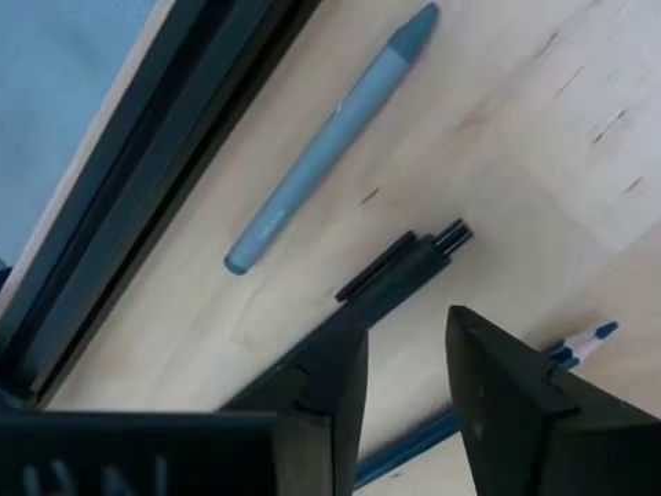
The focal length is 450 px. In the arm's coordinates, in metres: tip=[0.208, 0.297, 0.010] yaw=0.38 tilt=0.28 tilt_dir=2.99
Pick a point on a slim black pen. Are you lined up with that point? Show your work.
Slim black pen: at (405, 262)
Spot straight below the gripper: (419, 307)
Error right in the picture: about -0.004 m
Error up in the picture: about 0.014 m
Picture right, in the arm's axes = (cos(yaw), sin(yaw)) = (cos(0.38), sin(0.38)) = (0.929, 0.371)
Picture up, in the arm's axes = (-sin(yaw), cos(yaw)) = (-0.371, 0.929)
Move = error right * picture right + error up * picture up = -0.004 * (0.929, 0.371) + 0.014 * (-0.371, 0.929) = (-0.009, 0.012) m
New position = tip + move = (0.208, 0.297) + (-0.009, 0.012) = (0.199, 0.309) m
Distance to move = sqrt((-0.009)^2 + 0.012^2) = 0.015 m
Lined up (within 0.02 m)? 0.015 < 0.02, so yes
